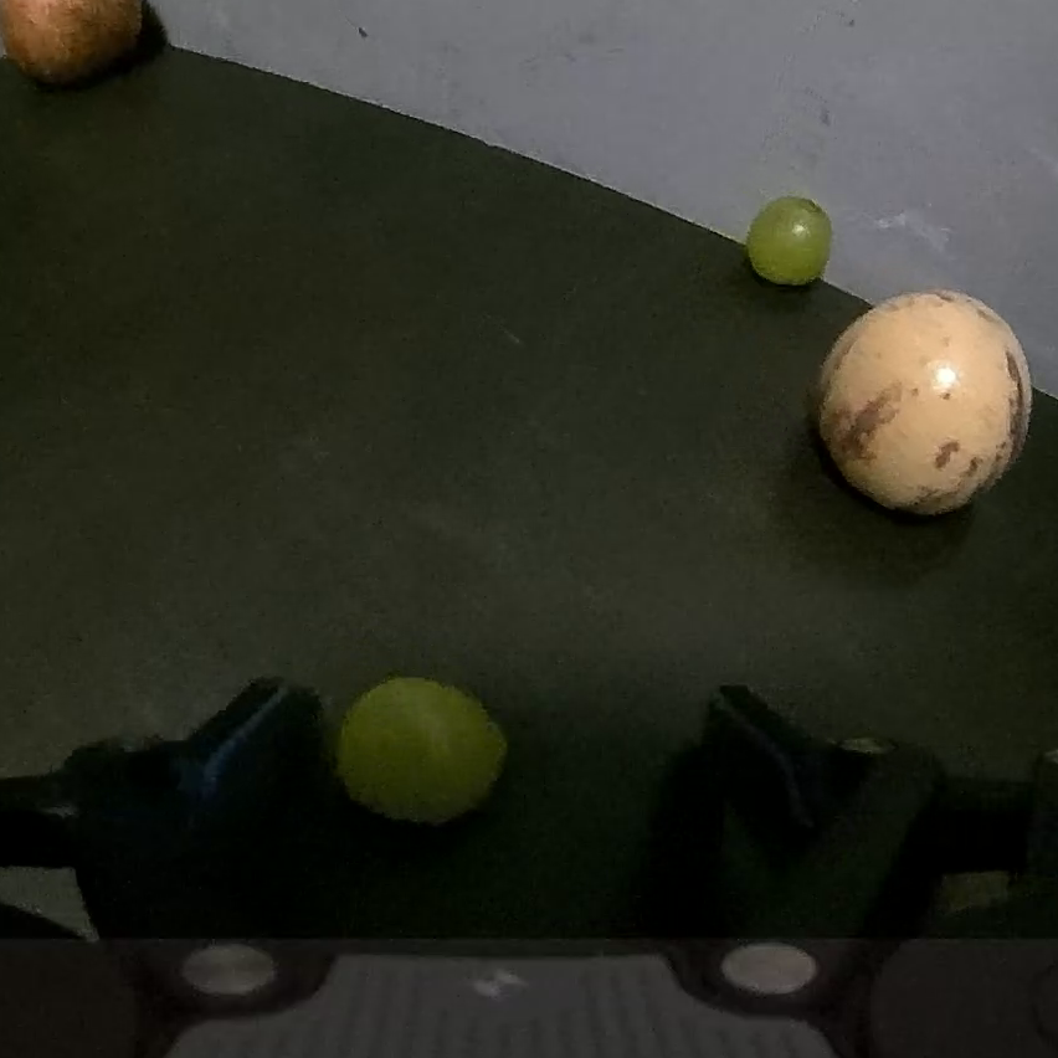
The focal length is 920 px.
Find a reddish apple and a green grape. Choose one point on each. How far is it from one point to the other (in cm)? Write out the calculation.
Reddish apple: at (71, 14), depth ≈ 30.6 cm
Green grape: at (422, 749), depth ≈ 14.3 cm
Difference in the image plane ≈ 27.9 cm
Depth difference = 30.6 - 14.3 = 16.3 cm
Distance = sqrt(difference in the image plane^2 + depth difference^2) = sqrt(27.9^2 + 16.3^2) = 32.3 cm
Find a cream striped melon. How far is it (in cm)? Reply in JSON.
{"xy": [925, 401], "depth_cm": 17.6}
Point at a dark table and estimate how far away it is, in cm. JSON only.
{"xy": [193, 389], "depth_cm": 22.2}
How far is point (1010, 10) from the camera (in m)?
0.183
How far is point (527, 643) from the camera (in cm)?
18.1
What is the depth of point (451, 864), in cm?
15.1
